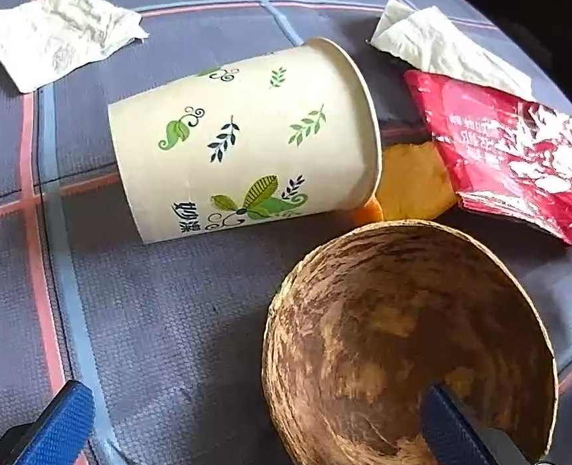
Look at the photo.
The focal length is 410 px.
> What's the distance from my viewpoint to the red snack bag? Don't use digits.
Eight inches
> Where in the image can you see an orange peel?
column 414, row 178
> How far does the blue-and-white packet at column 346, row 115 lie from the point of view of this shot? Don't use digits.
Not in view
> The brown shell bowl at column 403, row 366 is how far from the camera? Don't use digits.
Five inches
> Locate the paper cup with one point.
column 245, row 141
